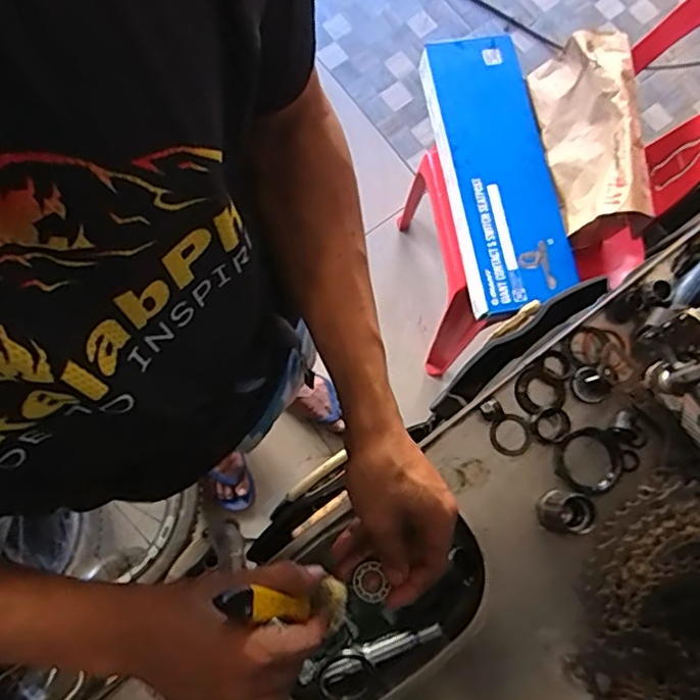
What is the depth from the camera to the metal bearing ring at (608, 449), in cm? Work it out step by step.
Edges: (554, 462), (623, 462)
Real size across the line of sight ≈ 6.6 cm
Size in pixels = 623 − 554 = 69 px
Focal length ≈ 600 px
Distance = focal length × real size / size in pixels = 600 × 6.6 / 69 = 57.4 cm
